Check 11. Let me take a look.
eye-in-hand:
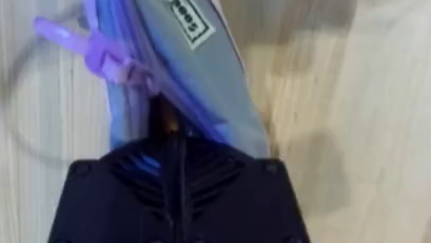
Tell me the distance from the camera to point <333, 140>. ~29 centimeters
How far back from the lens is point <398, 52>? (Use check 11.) ~27 centimeters
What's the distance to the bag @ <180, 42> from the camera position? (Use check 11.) ~20 centimeters
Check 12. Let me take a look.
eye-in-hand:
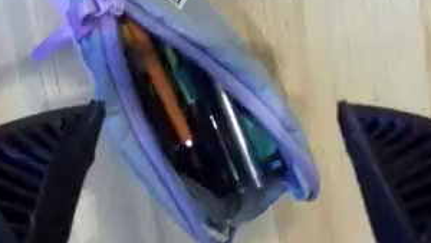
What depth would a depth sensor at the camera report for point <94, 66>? ~29 centimeters
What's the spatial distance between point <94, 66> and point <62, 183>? ~15 centimeters
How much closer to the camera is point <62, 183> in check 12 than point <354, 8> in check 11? 10 centimeters
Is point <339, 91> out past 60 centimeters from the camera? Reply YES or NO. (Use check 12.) NO
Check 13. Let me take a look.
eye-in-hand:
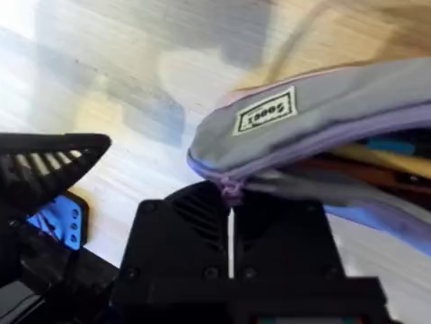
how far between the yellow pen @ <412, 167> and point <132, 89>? ~22 centimeters
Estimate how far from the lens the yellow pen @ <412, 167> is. ~17 centimeters
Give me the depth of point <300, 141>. ~16 centimeters
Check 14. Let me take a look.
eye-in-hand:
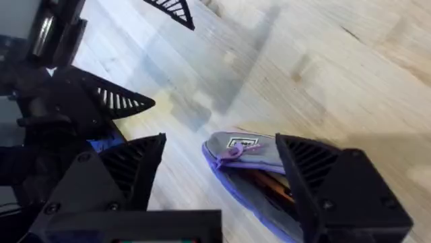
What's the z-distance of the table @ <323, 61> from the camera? ~33 centimeters
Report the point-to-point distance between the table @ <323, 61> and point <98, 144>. ~44 centimeters
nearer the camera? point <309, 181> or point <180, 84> Point <309, 181>
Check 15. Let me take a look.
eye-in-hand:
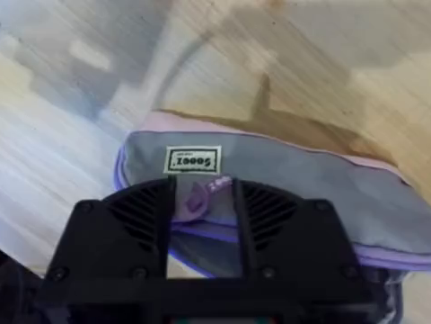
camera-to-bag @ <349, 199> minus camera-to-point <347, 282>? ~10 centimeters
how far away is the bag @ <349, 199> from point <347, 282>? ~11 centimeters
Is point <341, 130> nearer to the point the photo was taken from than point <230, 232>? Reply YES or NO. NO
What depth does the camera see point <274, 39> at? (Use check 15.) ~23 centimeters
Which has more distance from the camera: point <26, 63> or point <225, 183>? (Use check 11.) Point <26, 63>
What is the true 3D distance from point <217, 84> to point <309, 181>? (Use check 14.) ~29 centimeters
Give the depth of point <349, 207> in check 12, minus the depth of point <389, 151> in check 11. 13 centimeters
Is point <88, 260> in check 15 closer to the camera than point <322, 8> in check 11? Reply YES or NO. YES
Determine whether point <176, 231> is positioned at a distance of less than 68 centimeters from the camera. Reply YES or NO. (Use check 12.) YES
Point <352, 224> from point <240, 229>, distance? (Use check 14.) ~30 centimeters
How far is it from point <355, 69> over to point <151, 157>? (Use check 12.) ~18 centimeters
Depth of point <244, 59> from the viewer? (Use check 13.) ~23 centimeters
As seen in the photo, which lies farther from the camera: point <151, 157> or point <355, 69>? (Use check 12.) Point <355, 69>
